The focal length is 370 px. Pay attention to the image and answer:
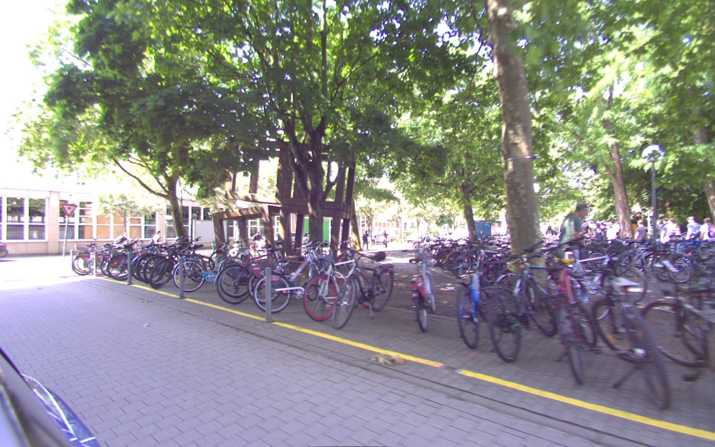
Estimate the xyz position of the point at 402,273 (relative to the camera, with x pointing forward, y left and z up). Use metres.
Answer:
(12.33, -1.67, -1.65)

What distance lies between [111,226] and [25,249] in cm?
549

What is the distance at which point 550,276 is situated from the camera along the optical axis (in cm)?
591

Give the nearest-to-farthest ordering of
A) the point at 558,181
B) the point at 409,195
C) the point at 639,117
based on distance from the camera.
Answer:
the point at 639,117 → the point at 409,195 → the point at 558,181

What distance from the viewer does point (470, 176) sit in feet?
88.9

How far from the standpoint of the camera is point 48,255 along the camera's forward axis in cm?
2698

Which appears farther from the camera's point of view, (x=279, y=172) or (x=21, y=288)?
(x=279, y=172)

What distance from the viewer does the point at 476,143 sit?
13.5 meters

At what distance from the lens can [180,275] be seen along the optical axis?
30.2ft

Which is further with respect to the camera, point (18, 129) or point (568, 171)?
point (568, 171)

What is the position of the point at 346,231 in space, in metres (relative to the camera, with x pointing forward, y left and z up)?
(14.81, 0.20, -0.35)

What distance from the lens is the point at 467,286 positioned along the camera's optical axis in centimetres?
885

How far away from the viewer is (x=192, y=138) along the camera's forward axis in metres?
7.04

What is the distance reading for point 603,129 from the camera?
22.1m

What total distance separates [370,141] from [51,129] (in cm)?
1314

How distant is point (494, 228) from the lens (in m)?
50.0

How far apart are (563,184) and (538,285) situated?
45.8 m

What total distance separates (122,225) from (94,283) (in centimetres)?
2435

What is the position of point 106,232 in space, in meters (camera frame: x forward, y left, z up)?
(30.16, 19.95, -0.80)

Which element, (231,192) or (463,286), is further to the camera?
(231,192)

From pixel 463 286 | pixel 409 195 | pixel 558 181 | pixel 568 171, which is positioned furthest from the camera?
pixel 568 171

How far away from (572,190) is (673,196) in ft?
64.2

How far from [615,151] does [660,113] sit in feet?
52.2
